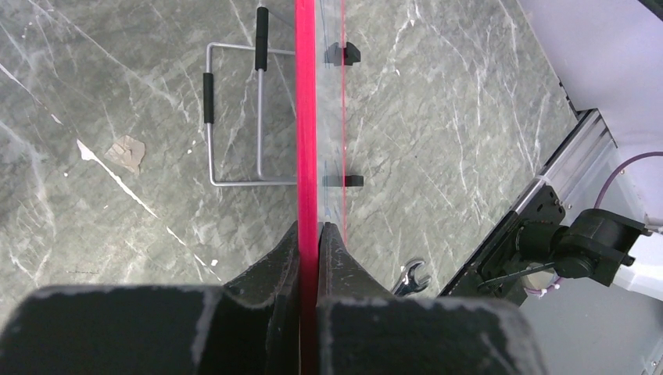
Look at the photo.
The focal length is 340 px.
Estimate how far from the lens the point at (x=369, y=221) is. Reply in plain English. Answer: Close to 43.7cm.
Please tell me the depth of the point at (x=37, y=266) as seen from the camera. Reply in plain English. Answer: I'd say 30.6cm.
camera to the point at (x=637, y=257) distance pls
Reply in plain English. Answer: The camera is 38.5cm from the point at (x=637, y=257).
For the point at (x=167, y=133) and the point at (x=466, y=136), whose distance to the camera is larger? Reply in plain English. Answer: It's the point at (x=466, y=136).
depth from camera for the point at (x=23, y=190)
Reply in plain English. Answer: That's 30.1cm.
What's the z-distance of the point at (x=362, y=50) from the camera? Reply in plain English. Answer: About 42.8cm from the camera.
